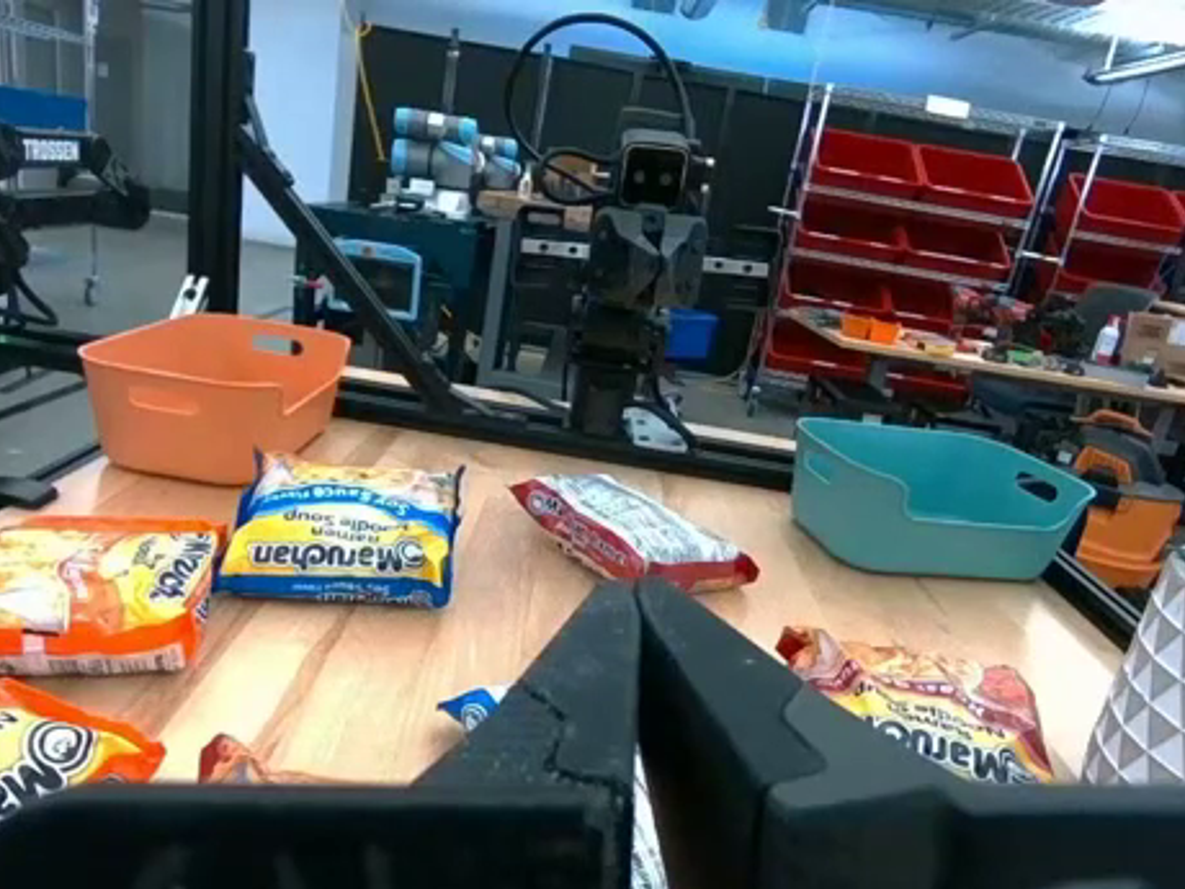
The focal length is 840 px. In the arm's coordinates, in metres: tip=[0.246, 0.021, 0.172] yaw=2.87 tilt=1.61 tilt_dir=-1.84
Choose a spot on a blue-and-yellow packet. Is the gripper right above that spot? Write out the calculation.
Blue-and-yellow packet: pixel (343, 539)
Going straight down, the gripper lands: below the image
Error right in the image ≈ -0.100 m
Error up in the image ≈ 0.318 m
Image right, in the arm's axes = (cos(yaw), sin(yaw)) = (cos(2.87), sin(2.87)) = (-0.963, 0.268)
Image up, in the arm's axes = (-sin(yaw), cos(yaw)) = (-0.268, -0.963)
Move = error right × image right + error up × image up = -0.100 × (-0.963, 0.268) + 0.318 × (-0.268, -0.963) = (0.011, -0.333) m
New position = tip + move = (0.246, 0.021) + (0.011, -0.333) = (0.257, -0.312) m
Distance to move = √(0.011² + (-0.333)²) = 0.333 m
Lined up (within 0.02 m)? 0.333 ≥ 0.02, so no
